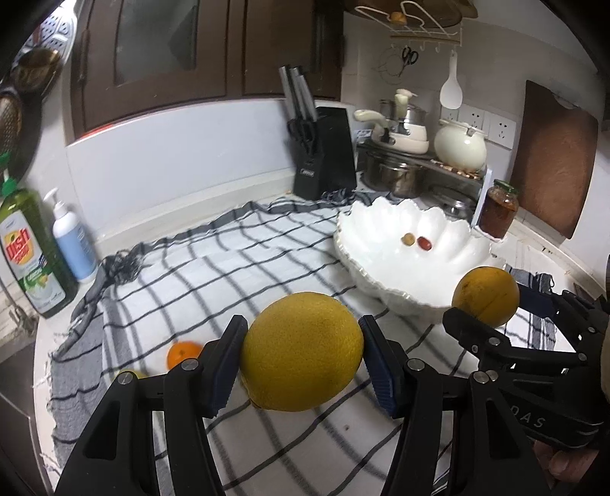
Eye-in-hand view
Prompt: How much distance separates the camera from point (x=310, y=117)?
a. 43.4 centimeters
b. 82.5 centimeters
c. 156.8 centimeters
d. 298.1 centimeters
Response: a.

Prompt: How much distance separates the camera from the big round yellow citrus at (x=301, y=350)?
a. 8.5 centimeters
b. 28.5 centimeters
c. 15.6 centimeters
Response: a.

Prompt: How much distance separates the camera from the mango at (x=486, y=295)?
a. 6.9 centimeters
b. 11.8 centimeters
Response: b.

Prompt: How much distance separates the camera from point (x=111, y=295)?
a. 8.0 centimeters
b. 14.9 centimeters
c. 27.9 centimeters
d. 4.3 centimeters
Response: c.

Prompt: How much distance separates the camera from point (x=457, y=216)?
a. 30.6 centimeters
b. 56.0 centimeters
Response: b.

